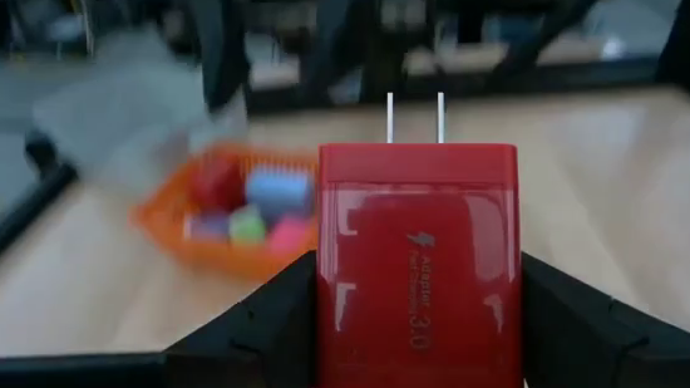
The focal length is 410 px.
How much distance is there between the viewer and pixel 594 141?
409 millimetres

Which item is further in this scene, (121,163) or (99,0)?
(99,0)

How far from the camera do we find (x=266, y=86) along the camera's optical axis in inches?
22.78

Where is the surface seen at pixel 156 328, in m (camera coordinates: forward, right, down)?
(0.309, -0.139, 0.099)

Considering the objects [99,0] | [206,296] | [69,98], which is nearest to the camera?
[206,296]

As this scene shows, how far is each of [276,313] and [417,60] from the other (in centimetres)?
56.1

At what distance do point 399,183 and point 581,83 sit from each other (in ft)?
1.636

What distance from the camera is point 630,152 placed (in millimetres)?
386

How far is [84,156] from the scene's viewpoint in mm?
435

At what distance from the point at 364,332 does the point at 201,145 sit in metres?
0.354

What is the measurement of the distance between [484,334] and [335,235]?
3.7 centimetres

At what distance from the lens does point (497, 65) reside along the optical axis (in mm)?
485

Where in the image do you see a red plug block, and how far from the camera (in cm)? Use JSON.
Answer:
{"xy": [419, 270], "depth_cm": 8.5}

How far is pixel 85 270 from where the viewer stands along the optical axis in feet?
1.210

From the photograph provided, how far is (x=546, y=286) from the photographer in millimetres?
78

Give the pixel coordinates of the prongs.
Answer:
[440, 119]

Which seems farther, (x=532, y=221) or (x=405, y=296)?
(x=532, y=221)

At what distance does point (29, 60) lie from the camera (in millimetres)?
3739

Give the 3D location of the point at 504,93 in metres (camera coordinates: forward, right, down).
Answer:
(0.495, 0.201, -0.126)
